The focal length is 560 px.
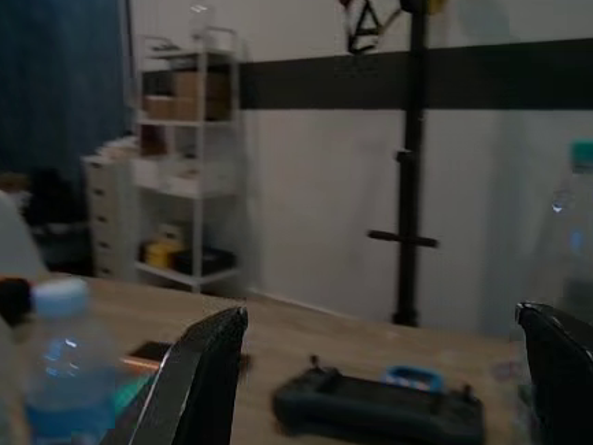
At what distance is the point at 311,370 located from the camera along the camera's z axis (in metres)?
0.608

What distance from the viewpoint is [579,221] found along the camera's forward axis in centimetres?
39.2

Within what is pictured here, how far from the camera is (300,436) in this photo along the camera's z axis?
538mm

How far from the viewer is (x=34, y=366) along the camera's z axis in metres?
0.328

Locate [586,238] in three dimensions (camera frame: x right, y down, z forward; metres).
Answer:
(0.212, 0.012, 0.392)

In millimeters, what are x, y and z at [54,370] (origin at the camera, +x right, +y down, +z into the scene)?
(-138, 85, 327)

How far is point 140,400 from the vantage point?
78mm

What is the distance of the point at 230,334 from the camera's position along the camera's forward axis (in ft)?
0.327

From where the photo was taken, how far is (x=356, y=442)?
516 mm

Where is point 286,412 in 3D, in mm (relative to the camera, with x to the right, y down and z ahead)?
(-9, 187, 547)

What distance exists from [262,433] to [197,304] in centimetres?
40.4

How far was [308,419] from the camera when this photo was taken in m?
0.554

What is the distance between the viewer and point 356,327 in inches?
32.27
